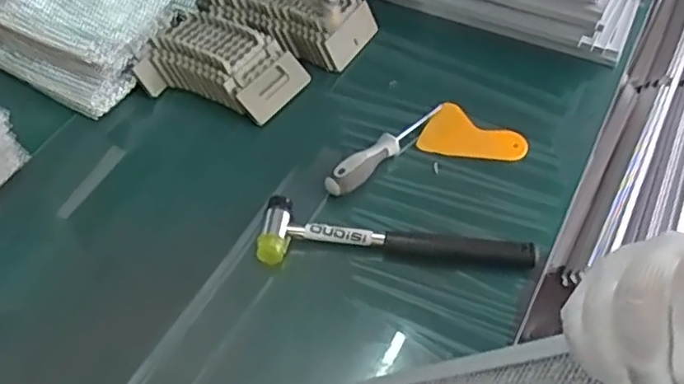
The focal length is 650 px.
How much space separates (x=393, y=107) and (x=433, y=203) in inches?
8.58

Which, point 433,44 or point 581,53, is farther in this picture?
point 433,44

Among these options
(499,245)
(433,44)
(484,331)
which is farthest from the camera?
(484,331)

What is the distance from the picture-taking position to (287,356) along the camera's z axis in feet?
3.561

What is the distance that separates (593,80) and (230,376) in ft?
2.345

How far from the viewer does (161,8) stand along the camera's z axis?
70.3cm

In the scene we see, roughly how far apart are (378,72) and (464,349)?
60.8 cm

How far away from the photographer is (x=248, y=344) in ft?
3.509

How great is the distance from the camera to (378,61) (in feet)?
2.736

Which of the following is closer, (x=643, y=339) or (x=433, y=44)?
(x=643, y=339)

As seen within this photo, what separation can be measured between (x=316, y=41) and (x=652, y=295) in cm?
51.1

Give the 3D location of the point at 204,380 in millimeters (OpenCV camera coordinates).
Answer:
(-222, 304, 1043)

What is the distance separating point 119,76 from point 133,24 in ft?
0.187

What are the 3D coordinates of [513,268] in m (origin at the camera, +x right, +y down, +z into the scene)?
(0.150, 0.066, 0.562)

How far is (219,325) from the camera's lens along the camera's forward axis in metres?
1.056

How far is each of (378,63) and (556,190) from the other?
0.305m

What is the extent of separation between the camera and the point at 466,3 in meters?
0.715

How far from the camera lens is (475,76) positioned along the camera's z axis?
2.561 feet

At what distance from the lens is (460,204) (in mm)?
1019

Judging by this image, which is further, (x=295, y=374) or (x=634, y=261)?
(x=295, y=374)

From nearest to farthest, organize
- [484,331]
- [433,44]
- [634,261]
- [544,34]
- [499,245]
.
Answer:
[634,261] → [499,245] → [544,34] → [433,44] → [484,331]

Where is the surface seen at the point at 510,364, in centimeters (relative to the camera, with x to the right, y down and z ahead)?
(9.5, 9.8, 36.5)

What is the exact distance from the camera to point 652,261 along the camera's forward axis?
0.277 metres
